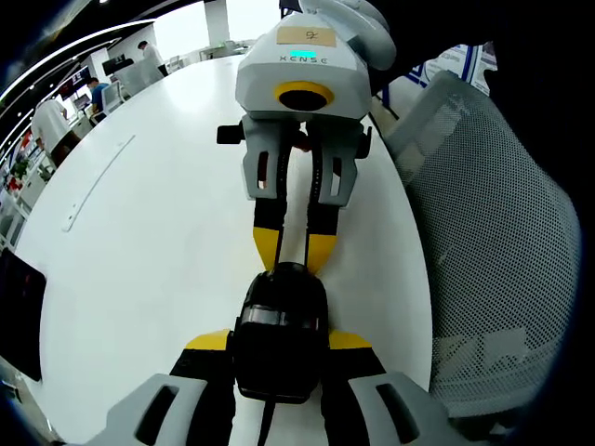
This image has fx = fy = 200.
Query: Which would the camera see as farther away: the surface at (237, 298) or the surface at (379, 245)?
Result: Of the two, the surface at (237, 298) and the surface at (379, 245), the farther is the surface at (379, 245).
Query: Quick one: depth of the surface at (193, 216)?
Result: From the lens, the surface at (193, 216) is about 0.217 metres away.
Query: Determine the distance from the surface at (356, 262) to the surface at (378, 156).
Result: Between the surface at (356, 262) and the surface at (378, 156), the distance is 0.197 metres.
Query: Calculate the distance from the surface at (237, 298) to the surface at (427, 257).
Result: In the real scene, the surface at (237, 298) and the surface at (427, 257) are separated by 0.236 metres, point to point.
